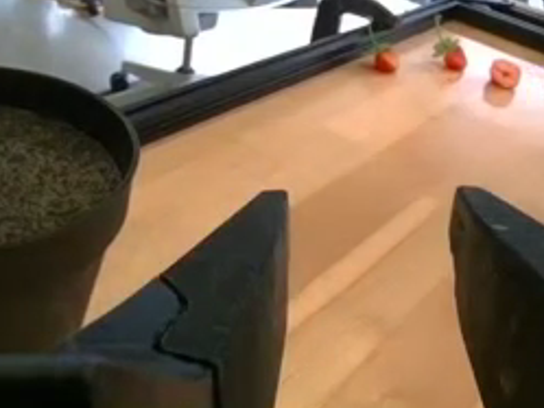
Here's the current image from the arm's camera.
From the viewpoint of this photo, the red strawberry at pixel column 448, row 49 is 0.683 meters away.
